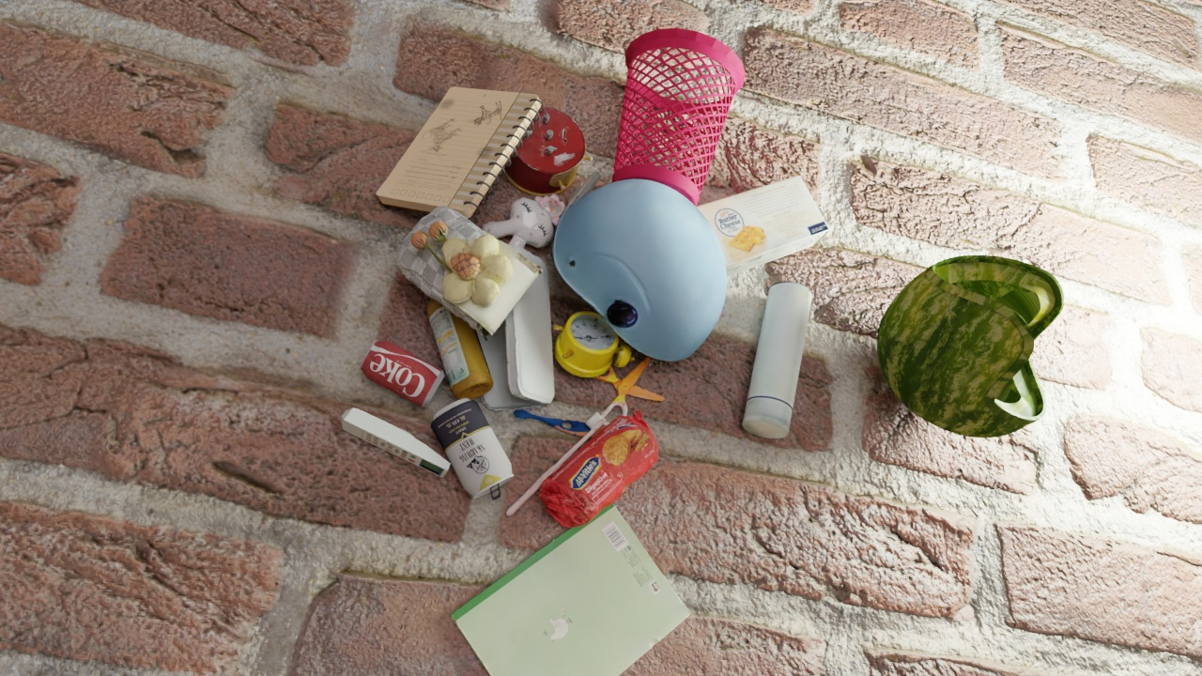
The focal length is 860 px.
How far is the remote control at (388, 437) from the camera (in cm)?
105.7
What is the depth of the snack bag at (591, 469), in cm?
110.7
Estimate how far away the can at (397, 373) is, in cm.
108.6
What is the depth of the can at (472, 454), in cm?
107.2
